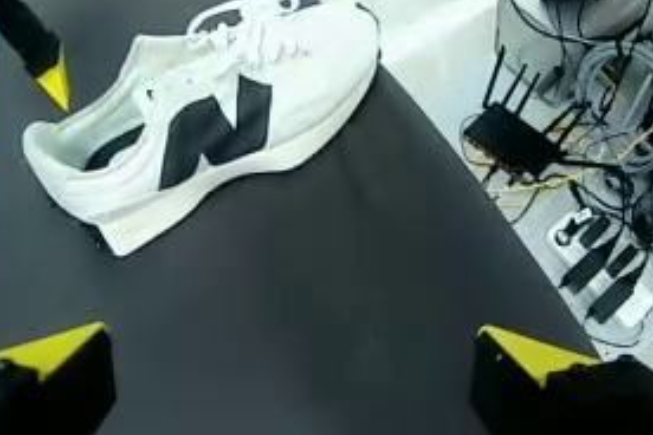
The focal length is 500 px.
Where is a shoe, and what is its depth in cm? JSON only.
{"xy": [223, 102], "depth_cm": 34.8}
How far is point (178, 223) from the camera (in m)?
0.390
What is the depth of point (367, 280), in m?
0.327
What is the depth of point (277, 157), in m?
0.379
